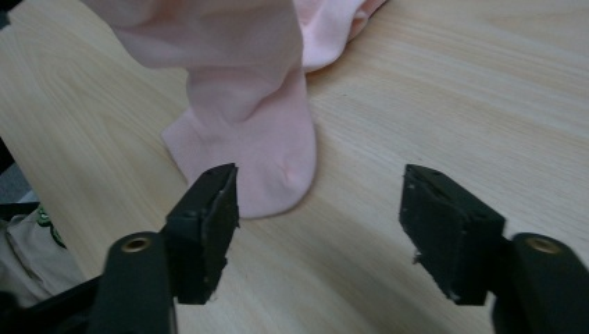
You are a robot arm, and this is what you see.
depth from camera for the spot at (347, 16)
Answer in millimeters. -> 162 mm
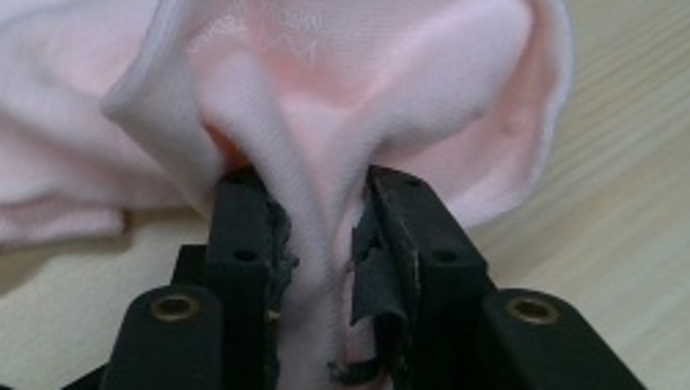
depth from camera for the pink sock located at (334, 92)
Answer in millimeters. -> 107 mm
